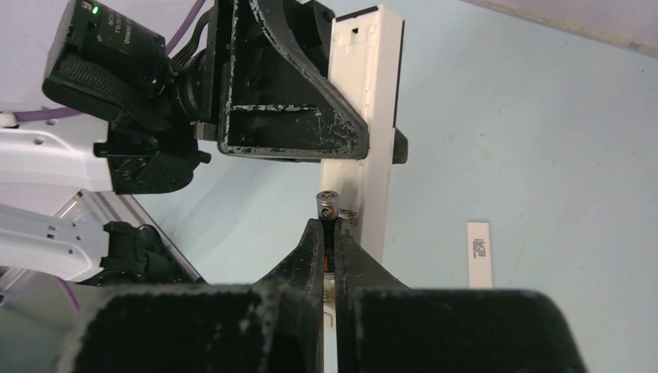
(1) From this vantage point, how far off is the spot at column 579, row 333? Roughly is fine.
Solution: ~387 millimeters.
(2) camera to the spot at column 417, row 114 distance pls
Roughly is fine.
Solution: ~569 millimeters.
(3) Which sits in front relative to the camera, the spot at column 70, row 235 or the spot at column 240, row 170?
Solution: The spot at column 70, row 235.
